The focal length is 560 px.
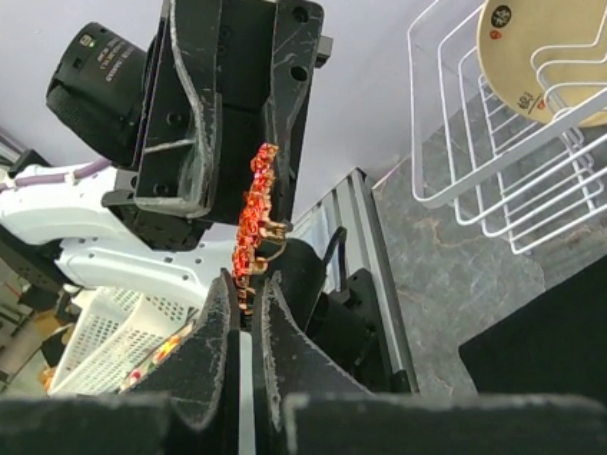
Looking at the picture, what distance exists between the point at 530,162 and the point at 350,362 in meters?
0.24

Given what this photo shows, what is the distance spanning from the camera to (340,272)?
62.5 centimetres

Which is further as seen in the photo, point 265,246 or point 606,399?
point 606,399

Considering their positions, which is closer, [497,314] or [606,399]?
[606,399]

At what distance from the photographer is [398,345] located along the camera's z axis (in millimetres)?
513

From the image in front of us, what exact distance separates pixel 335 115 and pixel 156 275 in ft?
1.17

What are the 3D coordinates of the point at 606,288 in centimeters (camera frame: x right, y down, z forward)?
(19.8, 4.0, 38.3)

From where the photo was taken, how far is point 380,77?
71.2 centimetres

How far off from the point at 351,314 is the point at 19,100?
1.803ft

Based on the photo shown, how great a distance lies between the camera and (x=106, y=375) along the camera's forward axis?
101.0 cm

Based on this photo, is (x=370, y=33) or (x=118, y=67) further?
(x=370, y=33)

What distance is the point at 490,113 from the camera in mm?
605

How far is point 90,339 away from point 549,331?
0.98 meters

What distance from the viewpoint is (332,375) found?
0.278 ft

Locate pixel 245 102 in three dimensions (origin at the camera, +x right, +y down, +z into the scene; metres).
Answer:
(-0.026, -0.055, 0.244)

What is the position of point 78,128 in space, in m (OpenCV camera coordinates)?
(-0.133, -0.059, 0.318)

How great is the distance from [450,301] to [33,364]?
5318mm

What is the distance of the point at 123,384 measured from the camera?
94.4 cm

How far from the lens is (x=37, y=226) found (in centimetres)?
48.1

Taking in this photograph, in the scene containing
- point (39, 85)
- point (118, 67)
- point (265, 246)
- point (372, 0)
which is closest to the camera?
point (265, 246)

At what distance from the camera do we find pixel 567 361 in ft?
1.22

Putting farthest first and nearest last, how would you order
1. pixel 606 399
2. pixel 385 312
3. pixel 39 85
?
pixel 39 85, pixel 385 312, pixel 606 399

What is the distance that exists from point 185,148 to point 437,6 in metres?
0.53
